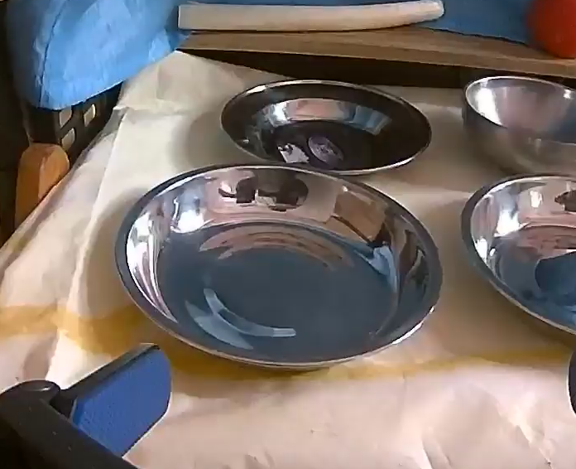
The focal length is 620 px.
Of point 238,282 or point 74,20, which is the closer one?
point 238,282

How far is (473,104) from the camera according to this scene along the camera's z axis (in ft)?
1.529

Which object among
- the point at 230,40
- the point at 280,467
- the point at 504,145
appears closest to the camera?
the point at 280,467

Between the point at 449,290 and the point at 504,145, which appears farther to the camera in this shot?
the point at 504,145

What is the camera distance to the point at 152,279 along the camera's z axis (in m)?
0.308

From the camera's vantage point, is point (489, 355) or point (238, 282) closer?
point (489, 355)

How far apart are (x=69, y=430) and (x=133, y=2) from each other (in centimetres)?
41.3

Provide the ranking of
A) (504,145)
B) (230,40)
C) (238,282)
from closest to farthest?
(238,282) < (504,145) < (230,40)

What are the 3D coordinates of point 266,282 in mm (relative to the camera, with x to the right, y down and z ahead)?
(-12, 26, 331)

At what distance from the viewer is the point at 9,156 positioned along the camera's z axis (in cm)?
37.2

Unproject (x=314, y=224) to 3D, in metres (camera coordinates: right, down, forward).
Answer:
(0.015, -0.006, 0.368)

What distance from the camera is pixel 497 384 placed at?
272 mm

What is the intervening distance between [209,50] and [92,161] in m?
0.179

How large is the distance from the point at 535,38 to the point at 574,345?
12.56 inches

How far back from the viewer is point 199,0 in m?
0.491

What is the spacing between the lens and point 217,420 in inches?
9.83

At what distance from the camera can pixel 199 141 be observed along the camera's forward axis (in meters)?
0.467

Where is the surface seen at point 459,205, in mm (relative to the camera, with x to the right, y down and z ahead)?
(117, -20, 409)

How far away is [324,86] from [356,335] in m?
0.290

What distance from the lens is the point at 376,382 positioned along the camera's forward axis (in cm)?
27.2

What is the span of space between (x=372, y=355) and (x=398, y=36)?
0.321m

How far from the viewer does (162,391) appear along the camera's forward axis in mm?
135

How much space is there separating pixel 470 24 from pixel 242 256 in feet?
1.134
